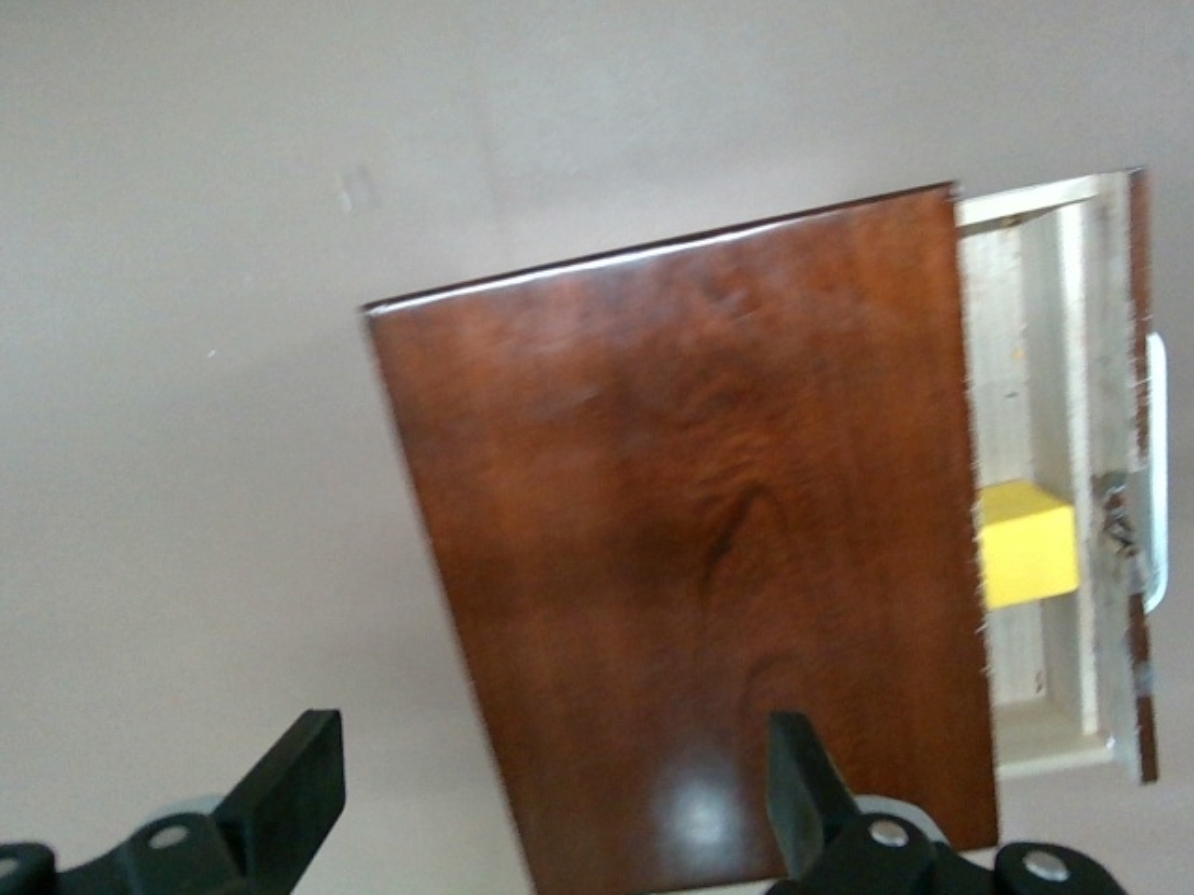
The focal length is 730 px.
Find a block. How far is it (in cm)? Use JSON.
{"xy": [1028, 547], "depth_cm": 37.8}
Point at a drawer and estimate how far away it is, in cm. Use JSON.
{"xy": [1047, 375], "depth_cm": 37.8}
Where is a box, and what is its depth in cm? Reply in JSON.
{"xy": [711, 543], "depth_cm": 33.8}
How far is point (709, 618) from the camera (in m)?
0.35
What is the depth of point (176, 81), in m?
0.48
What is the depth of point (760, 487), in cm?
33.0
